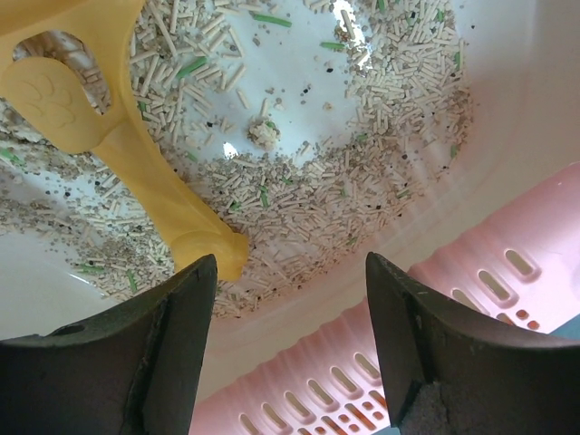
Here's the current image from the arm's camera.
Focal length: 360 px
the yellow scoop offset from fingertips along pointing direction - 8 mm.
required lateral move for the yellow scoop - Left.
